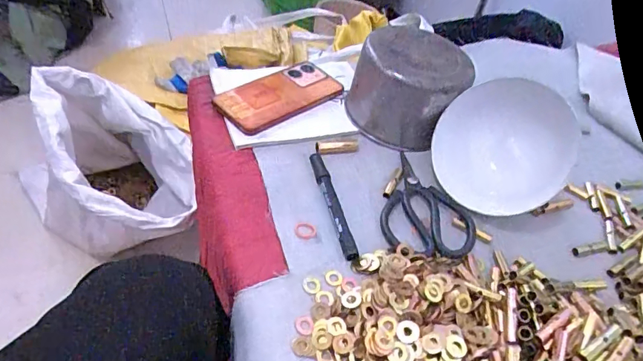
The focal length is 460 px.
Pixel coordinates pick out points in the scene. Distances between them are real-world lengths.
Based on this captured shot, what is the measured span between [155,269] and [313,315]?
13.5 cm

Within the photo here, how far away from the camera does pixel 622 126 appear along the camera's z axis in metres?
0.63

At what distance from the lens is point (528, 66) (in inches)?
27.12

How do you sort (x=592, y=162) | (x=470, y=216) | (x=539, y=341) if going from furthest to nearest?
(x=592, y=162) > (x=470, y=216) > (x=539, y=341)

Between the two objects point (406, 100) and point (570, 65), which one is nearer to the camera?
point (406, 100)

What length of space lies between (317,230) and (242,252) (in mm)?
76

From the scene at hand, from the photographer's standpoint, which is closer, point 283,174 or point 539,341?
point 539,341

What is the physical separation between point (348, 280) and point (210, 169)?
0.641 feet

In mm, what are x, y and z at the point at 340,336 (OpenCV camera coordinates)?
(15, 126, 373)

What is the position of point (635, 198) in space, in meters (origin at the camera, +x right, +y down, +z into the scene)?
(0.369, 0.021, 0.542)

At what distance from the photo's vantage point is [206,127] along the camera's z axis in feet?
1.74

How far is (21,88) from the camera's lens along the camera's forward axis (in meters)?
0.99

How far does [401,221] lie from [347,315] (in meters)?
0.13

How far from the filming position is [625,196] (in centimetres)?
54.0

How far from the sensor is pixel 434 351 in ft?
1.18

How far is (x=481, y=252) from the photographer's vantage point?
17.74 inches

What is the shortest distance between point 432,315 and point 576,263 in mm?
193

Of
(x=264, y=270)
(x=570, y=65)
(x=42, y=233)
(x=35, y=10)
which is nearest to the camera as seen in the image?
(x=264, y=270)

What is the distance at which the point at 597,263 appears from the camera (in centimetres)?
46.9

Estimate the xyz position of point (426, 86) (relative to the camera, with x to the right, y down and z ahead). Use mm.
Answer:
(113, -101, 498)

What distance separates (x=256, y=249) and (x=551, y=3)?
1054mm

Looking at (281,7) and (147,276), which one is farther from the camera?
(281,7)

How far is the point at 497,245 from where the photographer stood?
461 mm
